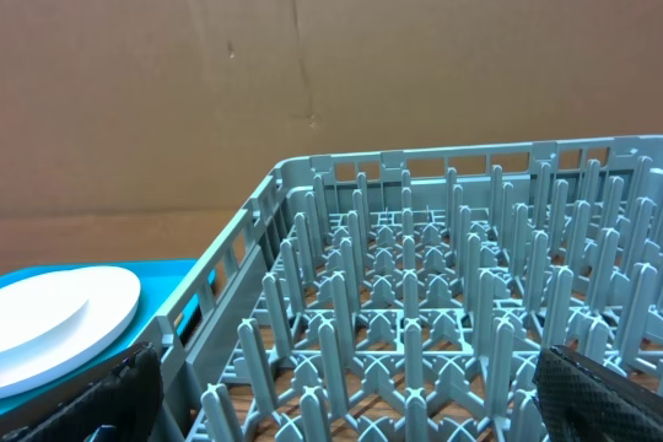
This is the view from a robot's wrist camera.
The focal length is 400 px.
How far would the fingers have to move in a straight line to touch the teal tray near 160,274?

44.4 centimetres

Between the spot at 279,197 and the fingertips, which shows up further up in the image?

the spot at 279,197

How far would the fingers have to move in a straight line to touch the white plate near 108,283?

42.1 centimetres

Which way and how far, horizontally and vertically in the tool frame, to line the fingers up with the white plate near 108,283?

left 26.0 centimetres and down 16.8 centimetres

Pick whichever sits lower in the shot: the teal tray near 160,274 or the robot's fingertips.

the robot's fingertips

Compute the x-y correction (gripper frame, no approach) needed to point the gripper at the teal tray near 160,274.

left 22.8 centimetres and down 18.7 centimetres

